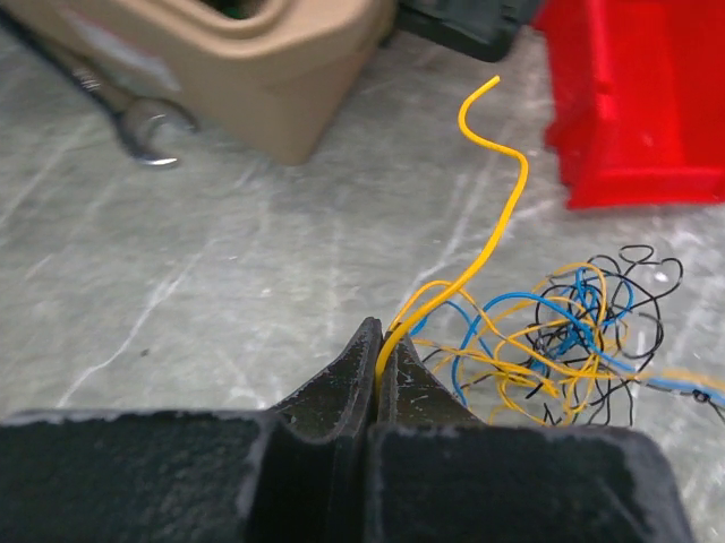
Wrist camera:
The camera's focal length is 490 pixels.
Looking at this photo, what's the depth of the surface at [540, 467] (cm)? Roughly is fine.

3 centimetres, roughly.

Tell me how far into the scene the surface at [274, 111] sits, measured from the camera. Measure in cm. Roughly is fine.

Estimated at 23 centimetres.

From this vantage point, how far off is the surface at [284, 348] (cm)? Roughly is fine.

About 31 centimetres from the camera.

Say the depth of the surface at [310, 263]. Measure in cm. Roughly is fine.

I'd estimate 32 centimetres.

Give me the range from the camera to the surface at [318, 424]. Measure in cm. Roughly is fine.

Roughly 7 centimetres.

